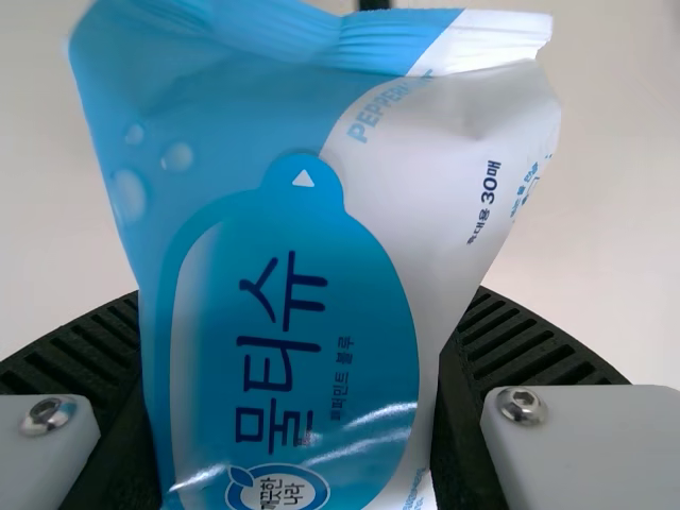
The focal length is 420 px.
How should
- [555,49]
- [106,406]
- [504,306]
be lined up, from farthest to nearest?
[555,49] > [504,306] > [106,406]

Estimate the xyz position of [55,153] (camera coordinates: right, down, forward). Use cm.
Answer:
(-15.1, -5.3, 21.8)

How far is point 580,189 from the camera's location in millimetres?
221

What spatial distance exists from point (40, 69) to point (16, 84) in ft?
0.049

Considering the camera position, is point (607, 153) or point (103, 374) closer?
point (103, 374)

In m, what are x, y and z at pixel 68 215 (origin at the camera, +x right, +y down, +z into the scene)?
(-0.145, -0.021, 0.220)

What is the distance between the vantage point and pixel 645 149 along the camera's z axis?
220mm

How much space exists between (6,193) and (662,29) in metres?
0.355

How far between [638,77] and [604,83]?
0.059 ft

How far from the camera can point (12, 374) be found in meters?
0.074

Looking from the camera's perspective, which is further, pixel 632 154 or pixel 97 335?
pixel 632 154

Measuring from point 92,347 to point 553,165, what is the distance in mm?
223

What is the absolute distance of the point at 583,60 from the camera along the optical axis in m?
0.216

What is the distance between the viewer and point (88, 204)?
0.220 m

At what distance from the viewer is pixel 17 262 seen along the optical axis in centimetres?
22.2

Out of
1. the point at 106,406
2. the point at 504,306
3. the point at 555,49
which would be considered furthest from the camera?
the point at 555,49

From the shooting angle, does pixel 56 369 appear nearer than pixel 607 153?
Yes

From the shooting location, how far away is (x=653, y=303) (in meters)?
0.225

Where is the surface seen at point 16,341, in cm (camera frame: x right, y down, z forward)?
(-17.7, 4.8, 22.6)

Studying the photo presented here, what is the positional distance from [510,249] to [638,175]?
0.079 metres

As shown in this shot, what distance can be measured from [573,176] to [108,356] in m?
0.228

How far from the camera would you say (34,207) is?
220 millimetres

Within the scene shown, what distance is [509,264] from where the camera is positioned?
22.3cm
